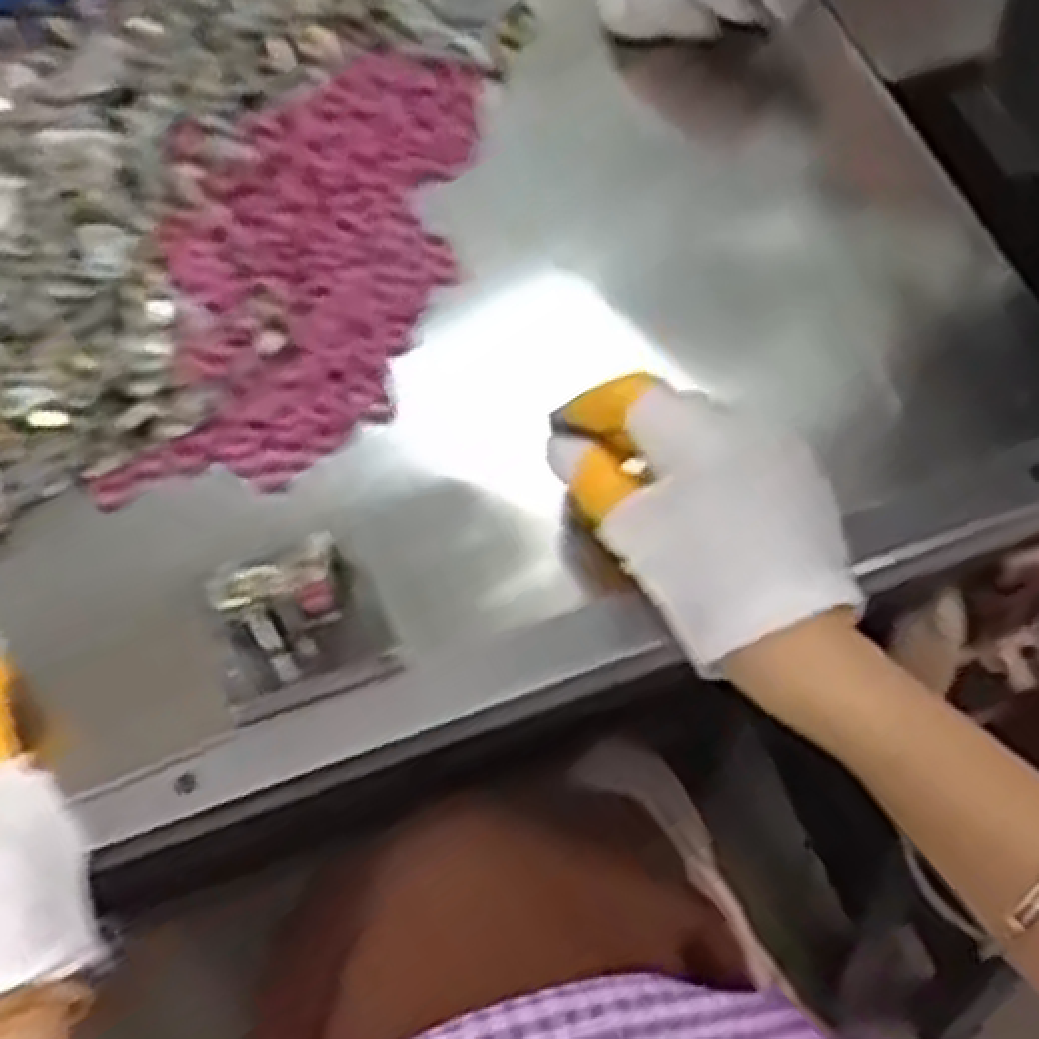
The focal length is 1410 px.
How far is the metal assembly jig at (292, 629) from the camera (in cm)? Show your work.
Edges: (224, 689), (391, 627)
Real span ≈ 6.1 cm
Span in pixels = √((391 − 224)² + (689 − 627)²) = 178 px
Depth = focal length × real span / span in pixels = 1410 × 6.1 / 178 = 48.3 cm
